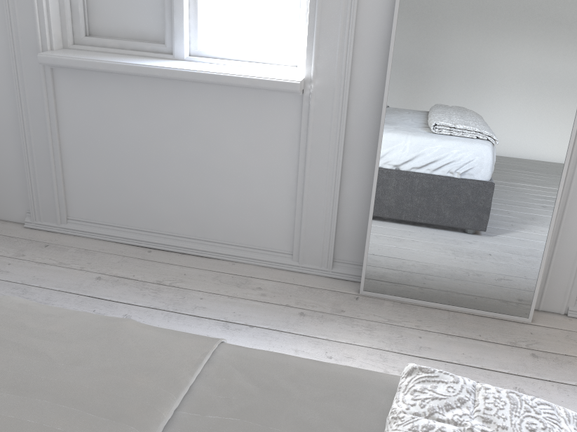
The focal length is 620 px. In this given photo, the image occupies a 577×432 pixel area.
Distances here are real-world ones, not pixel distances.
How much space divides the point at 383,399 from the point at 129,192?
1896 mm

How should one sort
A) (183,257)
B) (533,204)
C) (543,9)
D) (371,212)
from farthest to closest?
(183,257) > (371,212) > (533,204) > (543,9)

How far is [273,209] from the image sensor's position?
8.57 ft

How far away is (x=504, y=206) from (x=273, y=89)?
965 millimetres

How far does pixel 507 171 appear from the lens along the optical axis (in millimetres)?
2230

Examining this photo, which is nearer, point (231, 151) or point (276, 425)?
point (276, 425)

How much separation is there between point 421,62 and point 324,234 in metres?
0.79

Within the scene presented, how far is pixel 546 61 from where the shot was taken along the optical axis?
2.09 metres

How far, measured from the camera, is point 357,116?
7.80ft

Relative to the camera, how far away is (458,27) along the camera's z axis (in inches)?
83.5

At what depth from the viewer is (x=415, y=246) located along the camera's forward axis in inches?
94.4

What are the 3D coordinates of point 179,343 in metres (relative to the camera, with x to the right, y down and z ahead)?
(-0.22, 0.25, 1.23)

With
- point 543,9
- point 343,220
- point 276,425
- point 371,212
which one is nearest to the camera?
point 276,425

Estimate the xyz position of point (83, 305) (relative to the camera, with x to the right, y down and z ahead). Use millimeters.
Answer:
(-769, 336, 2330)

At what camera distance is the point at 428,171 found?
7.54ft

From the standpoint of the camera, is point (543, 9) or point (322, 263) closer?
point (543, 9)

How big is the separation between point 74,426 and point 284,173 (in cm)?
170

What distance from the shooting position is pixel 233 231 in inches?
106

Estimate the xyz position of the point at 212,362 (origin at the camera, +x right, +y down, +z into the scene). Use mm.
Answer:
(-146, 284, 1200)

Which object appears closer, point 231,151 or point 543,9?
point 543,9

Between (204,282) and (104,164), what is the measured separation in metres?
0.70

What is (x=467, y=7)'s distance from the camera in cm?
210

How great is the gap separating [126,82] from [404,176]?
1.19 m
